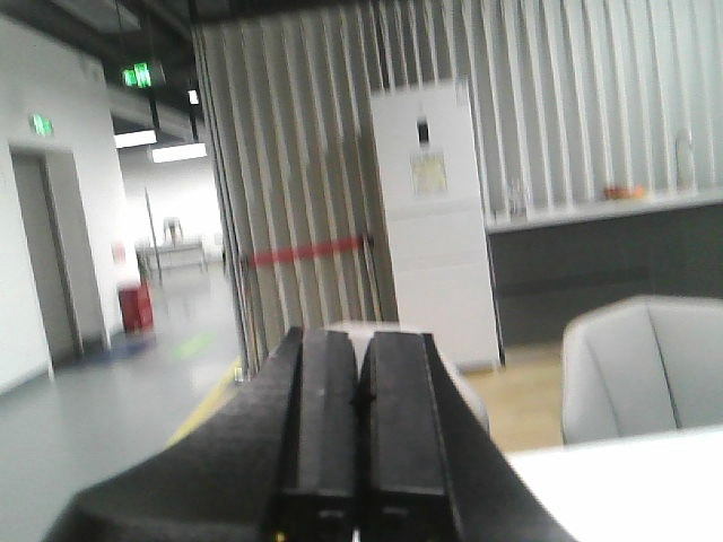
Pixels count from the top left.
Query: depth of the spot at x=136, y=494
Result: approximately 6.6 cm
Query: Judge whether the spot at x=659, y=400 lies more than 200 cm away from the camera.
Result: no
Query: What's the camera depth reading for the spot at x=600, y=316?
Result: approximately 118.2 cm
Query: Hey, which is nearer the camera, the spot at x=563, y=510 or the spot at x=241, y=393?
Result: the spot at x=241, y=393
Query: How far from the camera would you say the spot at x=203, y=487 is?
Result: approximately 6.9 cm
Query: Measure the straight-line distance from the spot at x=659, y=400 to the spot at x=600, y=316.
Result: approximately 19.2 cm
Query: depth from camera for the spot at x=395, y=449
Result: approximately 7.9 cm
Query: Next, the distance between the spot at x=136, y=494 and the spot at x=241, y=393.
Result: approximately 2.5 cm
